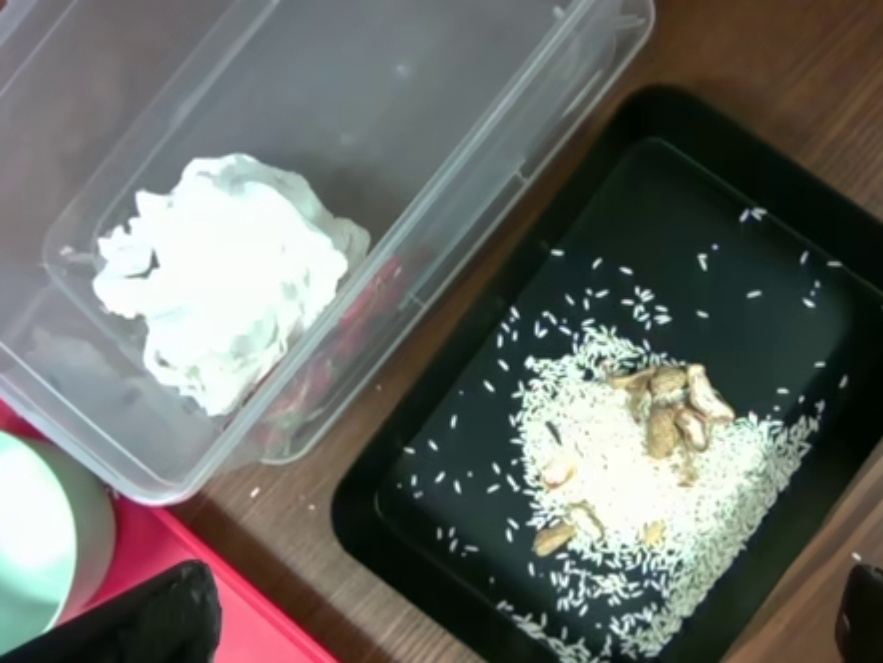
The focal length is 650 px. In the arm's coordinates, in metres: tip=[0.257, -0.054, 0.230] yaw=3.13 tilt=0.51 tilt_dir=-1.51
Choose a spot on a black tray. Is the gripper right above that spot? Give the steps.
Black tray: at (842, 340)
Where the gripper would land: (550, 464)
Offset right in the image ≈ 0.147 m
Offset up in the image ≈ 0.063 m
Image right, in the arm's axes = (cos(yaw), sin(yaw)) = (cos(3.13), sin(3.13)) = (-1.000, 0.012)
Image up, in the arm's axes = (-sin(yaw), cos(yaw)) = (-0.012, -1.000)
Move = offset right × image right + offset up × image up = 0.147 × (-1.000, 0.012) + 0.063 × (-0.012, -1.000) = (-0.148, -0.061) m
New position = tip + move = (0.257, -0.054) + (-0.148, -0.061) = (0.109, -0.115) m
Length of the move = √((-0.148)² + (-0.061)²) = 0.160 m
Lined up (within 0.02 m)? 0.160 ≥ 0.02, so no
